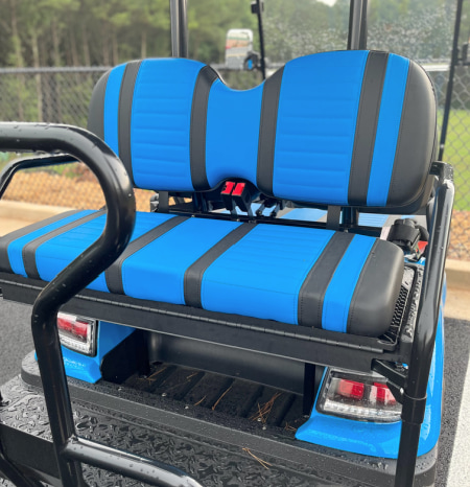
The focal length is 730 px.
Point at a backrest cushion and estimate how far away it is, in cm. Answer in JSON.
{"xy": [274, 129], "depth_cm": 210.5}
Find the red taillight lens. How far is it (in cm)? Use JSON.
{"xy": [357, 397], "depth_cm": 172.9}
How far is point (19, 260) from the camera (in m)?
1.936
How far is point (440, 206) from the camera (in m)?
1.720
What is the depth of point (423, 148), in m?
1.915
